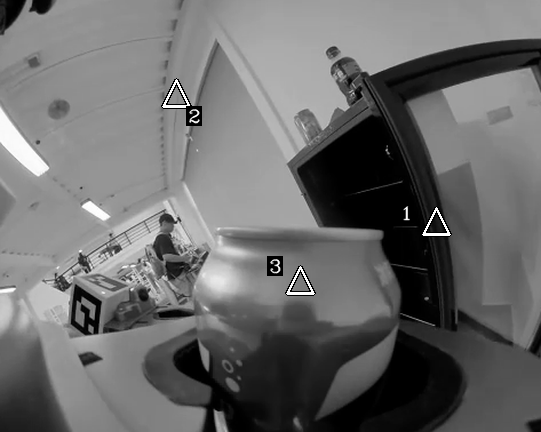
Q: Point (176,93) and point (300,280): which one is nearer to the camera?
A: Point (300,280)
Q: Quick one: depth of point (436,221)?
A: 16.5cm
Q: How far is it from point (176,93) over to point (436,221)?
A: 258.5cm
